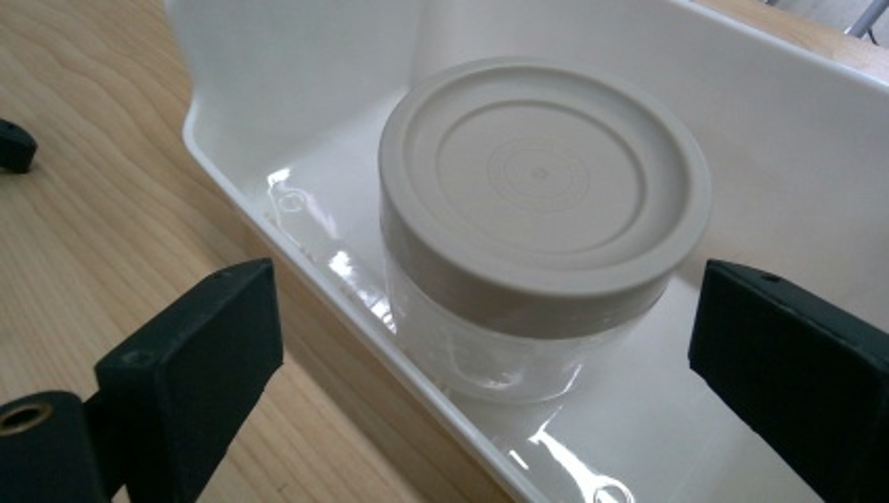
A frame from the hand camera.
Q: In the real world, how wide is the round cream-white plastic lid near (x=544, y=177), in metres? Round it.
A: about 0.07 metres
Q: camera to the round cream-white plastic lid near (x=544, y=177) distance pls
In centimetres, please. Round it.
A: about 11 centimetres
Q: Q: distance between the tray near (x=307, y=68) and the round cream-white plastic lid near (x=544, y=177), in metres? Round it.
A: about 0.14 metres
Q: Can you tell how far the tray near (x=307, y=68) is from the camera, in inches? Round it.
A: about 8 inches
